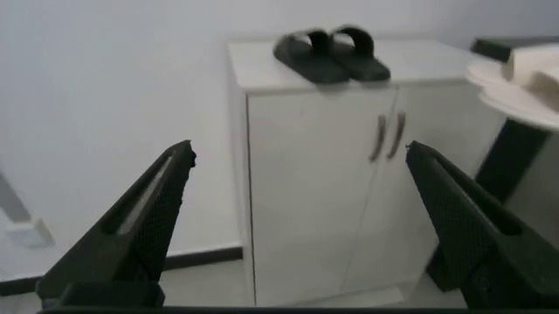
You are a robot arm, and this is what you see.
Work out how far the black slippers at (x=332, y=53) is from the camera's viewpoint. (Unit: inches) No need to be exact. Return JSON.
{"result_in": 18}
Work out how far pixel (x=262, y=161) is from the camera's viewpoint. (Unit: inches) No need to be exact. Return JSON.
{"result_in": 17}
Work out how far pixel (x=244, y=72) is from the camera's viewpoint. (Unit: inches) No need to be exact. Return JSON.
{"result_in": 16}
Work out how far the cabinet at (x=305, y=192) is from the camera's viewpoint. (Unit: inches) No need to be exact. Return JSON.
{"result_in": 20}
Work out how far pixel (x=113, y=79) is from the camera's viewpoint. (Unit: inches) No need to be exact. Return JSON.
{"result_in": 22}
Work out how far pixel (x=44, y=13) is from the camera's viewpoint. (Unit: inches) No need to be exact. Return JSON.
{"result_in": 19}
